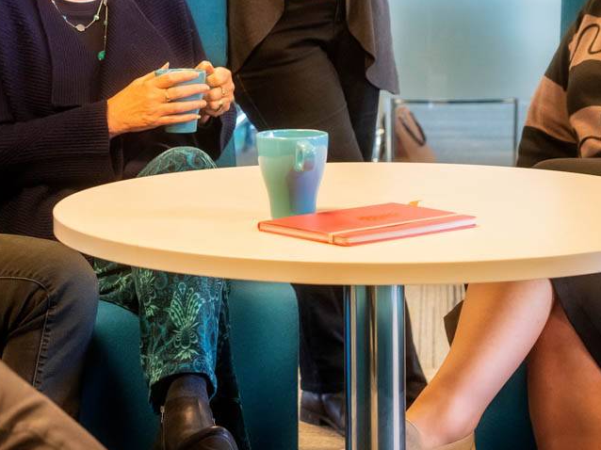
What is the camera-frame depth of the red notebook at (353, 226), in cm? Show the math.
Opposite edges: (258, 226), (475, 224)
Physical size parallel to the image plane ≈ 23.2 cm
Apparent size = √((475 − 258)² + (226 − 224)²) = 217 px
Focal length ≈ 1450 px
Depth = focal length × physical size / apparent size = 1450 × 23.2 / 217 = 155.0 cm
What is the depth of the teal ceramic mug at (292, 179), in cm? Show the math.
Opposite edges: (292, 129), (292, 216)
Physical size parallel to the image plane ≈ 9.8 cm
Apparent size = 216 − 129 = 87 px
Depth = focal length × physical size / apparent size = 1450 × 9.8 / 87 = 163.3 cm
